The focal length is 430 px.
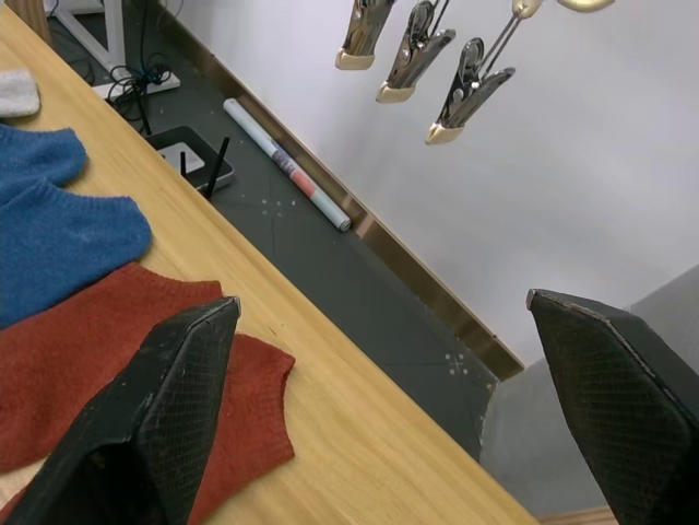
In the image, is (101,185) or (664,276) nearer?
(101,185)

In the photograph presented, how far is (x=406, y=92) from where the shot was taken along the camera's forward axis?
260 millimetres

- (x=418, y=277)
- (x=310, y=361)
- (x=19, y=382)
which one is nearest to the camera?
(x=19, y=382)

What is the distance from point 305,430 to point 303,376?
4.0 centimetres

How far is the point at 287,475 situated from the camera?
285 mm

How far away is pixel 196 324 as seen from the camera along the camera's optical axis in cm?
7.9

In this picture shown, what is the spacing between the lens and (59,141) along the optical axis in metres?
0.360

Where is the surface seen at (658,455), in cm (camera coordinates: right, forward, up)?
(4.5, 6.2, -2.9)

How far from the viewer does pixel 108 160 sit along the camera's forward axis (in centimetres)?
38.3

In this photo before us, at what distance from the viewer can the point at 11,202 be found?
0.316m

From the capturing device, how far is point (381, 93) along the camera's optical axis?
0.263 meters

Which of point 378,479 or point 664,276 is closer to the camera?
point 378,479

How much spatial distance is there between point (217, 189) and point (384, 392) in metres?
0.930

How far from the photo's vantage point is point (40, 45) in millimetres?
436

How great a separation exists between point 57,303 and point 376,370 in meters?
0.242

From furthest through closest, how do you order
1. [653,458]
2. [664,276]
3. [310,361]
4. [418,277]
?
[418,277] → [664,276] → [310,361] → [653,458]

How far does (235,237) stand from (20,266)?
6.23 inches

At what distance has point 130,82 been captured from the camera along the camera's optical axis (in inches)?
46.31

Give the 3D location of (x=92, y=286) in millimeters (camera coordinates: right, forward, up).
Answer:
(-187, 301, -18)

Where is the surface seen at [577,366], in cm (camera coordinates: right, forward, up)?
(4.4, 8.4, -2.1)

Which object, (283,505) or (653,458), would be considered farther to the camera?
(283,505)

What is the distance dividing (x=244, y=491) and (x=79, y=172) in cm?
28.7
